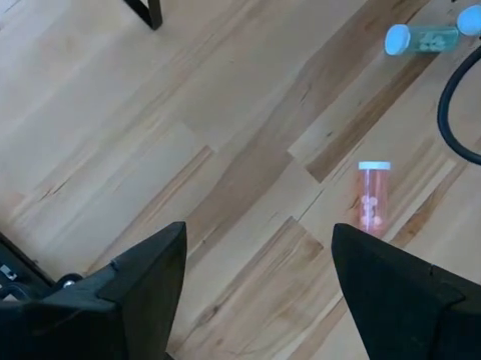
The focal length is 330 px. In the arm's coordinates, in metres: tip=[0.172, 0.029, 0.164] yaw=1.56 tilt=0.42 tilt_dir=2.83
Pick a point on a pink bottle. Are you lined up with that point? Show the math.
Pink bottle: at (373, 195)
Spot straight below the gripper: (223, 214)
Gap right in the picture ≈ 0.139 m
Gap up in the picture ≈ 0.016 m
Picture right, in the arm's axes = (cos(yaw), sin(yaw)) = (cos(1.56), sin(1.56)) = (0.011, 1.000)
Picture up, in the arm's axes = (-sin(yaw), cos(yaw)) = (-1.000, 0.011)
Move = gap right × picture right + gap up × picture up = 0.139 × (0.011, 1.000) + 0.016 × (-1.000, 0.011) = (-0.014, 0.139) m
Target = tip + move = (0.172, 0.029) + (-0.014, 0.139) = (0.158, 0.168) m
Length of the move = √((-0.014)² + 0.139²) = 0.140 m
Lined up (within 0.02 m)? 0.140 ≥ 0.02, so no
